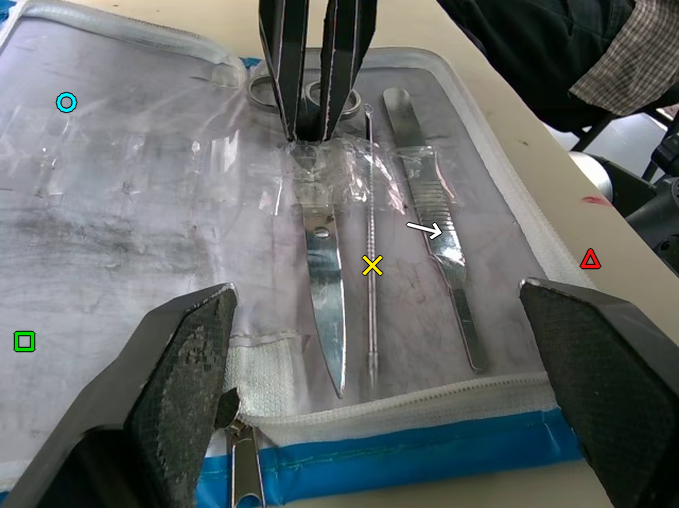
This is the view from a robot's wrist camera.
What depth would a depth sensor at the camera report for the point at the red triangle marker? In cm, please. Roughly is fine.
12 cm

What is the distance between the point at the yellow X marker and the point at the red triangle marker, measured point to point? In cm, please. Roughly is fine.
7 cm

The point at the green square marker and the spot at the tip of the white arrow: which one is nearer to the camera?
the point at the green square marker

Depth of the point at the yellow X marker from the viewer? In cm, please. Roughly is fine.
11 cm

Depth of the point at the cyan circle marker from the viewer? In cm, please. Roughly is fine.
14 cm

